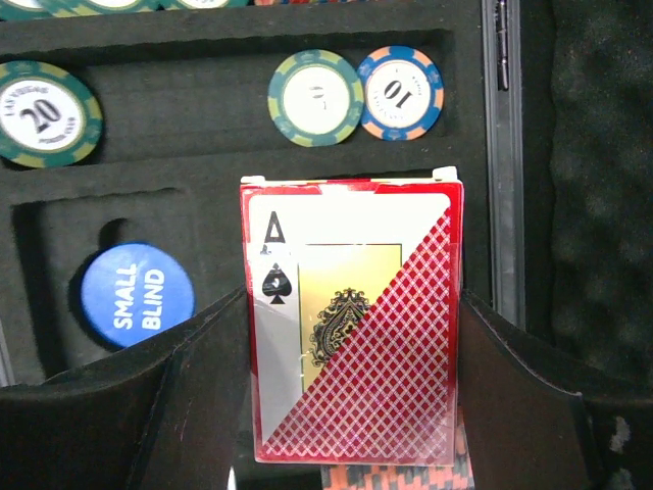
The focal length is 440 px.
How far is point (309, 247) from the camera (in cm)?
12.9
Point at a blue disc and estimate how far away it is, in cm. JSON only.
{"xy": [136, 286], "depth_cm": 19.0}
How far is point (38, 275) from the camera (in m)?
0.18
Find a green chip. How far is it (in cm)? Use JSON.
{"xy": [34, 106], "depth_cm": 16.6}
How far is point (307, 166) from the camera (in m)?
0.17
